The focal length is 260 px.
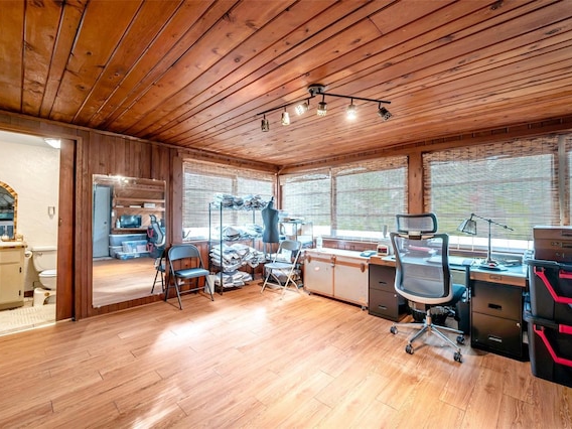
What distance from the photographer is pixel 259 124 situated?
3121mm

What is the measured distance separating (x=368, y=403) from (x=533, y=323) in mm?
1566

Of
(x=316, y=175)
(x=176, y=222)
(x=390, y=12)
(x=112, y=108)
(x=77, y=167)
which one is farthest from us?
(x=316, y=175)

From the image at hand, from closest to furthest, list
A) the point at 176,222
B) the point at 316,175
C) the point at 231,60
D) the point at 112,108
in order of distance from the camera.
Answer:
the point at 231,60 → the point at 112,108 → the point at 176,222 → the point at 316,175

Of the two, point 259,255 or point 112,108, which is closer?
point 112,108

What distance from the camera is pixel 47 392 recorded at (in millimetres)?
1980

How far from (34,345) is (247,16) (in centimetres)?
349

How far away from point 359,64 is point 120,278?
12.8ft

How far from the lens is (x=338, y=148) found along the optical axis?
4.19m

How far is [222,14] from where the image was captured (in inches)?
55.3

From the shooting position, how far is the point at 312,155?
4.67 metres

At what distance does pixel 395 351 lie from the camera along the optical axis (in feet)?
8.13

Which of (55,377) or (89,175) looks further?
(89,175)

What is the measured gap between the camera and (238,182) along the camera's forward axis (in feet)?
16.5

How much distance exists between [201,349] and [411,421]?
1.84 metres

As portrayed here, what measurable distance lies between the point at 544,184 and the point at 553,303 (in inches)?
59.3

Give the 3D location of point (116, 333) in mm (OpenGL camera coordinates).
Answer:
(-1844, -1301, -2924)

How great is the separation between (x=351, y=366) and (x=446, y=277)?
1164mm

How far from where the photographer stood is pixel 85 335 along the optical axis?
113 inches

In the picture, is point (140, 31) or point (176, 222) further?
point (176, 222)

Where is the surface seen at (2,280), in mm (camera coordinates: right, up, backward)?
(-3735, -871, -3589)

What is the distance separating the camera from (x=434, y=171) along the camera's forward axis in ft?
11.8

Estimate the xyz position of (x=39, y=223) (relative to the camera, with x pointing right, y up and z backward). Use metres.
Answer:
(-3.75, -0.13, -4.13)
